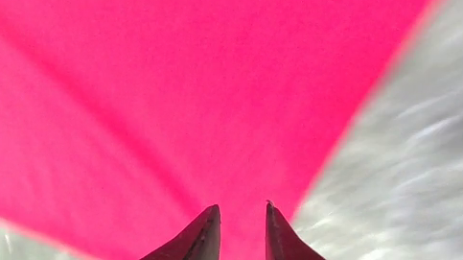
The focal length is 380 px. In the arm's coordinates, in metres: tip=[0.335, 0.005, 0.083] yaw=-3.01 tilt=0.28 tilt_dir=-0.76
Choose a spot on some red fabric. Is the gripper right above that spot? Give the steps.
Red fabric: pixel (133, 83)
Where the gripper would land: (272, 115)
Error right in the picture ~ -0.080 m
Error up in the picture ~ 0.013 m
Picture right, in the arm's axes = (cos(yaw), sin(yaw)) = (cos(-3.01), sin(-3.01)) = (-0.991, -0.131)
Picture up, in the arm's axes = (-sin(yaw), cos(yaw)) = (0.131, -0.991)
Move = error right * picture right + error up * picture up = -0.080 * (-0.991, -0.131) + 0.013 * (0.131, -0.991) = (0.081, -0.002) m
Target = tip + move = (0.335, 0.005) + (0.081, -0.002) = (0.416, 0.003) m
Length of the move = sqrt(0.081**2 + (-0.002)**2) = 0.081 m
Lined up (within 0.02 m)? 0.081 >= 0.02, so no
